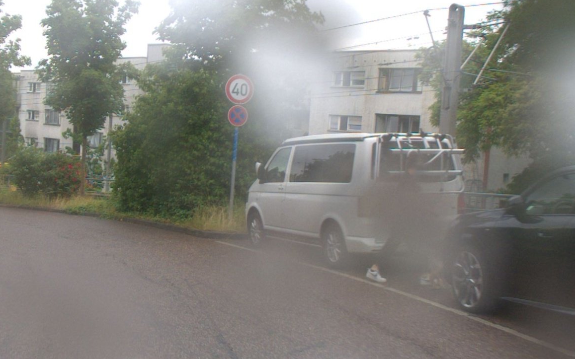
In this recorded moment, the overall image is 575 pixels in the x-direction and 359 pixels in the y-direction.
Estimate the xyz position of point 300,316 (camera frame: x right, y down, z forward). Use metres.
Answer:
(0.14, 1.38, 8.57)

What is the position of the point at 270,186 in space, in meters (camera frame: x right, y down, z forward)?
(-0.31, 0.12, 14.32)

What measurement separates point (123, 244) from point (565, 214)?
1008 cm

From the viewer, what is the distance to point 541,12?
113 ft

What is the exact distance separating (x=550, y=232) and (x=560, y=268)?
34 centimetres

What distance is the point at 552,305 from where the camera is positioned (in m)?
7.63

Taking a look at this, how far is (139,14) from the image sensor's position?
24.8 meters

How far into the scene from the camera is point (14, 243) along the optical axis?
1620cm

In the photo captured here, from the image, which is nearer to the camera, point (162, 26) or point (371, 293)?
point (371, 293)

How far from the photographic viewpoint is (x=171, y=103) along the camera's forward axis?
1885 cm

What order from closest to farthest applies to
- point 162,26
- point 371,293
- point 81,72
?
point 371,293 < point 162,26 < point 81,72

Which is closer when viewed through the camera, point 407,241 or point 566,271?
point 566,271

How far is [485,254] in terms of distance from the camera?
8776mm

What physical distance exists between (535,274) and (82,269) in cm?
694

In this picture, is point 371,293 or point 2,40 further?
point 2,40

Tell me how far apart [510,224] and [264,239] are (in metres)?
6.98

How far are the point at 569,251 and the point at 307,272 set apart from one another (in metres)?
4.93

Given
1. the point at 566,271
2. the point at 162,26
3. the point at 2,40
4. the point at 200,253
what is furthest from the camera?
the point at 2,40

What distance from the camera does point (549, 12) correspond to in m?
35.2

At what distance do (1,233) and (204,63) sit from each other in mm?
6136

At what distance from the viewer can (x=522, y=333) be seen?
7776mm

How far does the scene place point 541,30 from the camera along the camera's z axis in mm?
36615

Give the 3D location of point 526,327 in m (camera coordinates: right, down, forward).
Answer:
(2.30, 1.37, 8.00)
